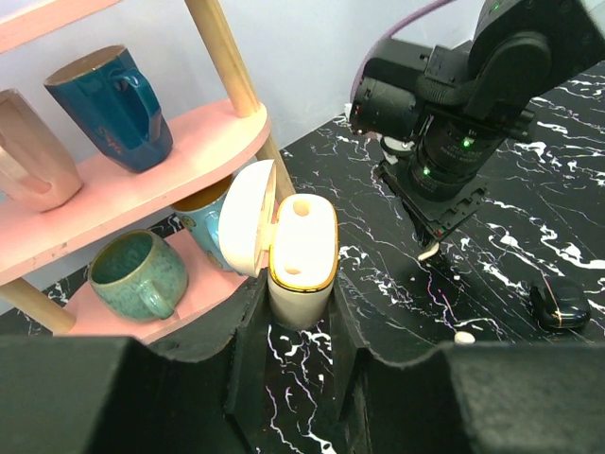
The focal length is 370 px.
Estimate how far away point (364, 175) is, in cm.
60.1
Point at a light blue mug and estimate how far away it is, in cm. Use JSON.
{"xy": [198, 210], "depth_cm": 41.3}
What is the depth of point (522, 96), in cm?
22.3
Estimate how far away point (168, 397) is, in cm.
4.3
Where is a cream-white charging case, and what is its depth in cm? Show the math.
Position in the image: (301, 241)
Opposite edges: (234, 179), (329, 293)
Size in the image = sqrt((329 - 234)**2 + (293 - 179)**2) = 148 px
Real size ~ 5.0 cm
Distance from the camera = focal length * real size / size in the image = 370 * 5.0 / 148 = 12.5 cm
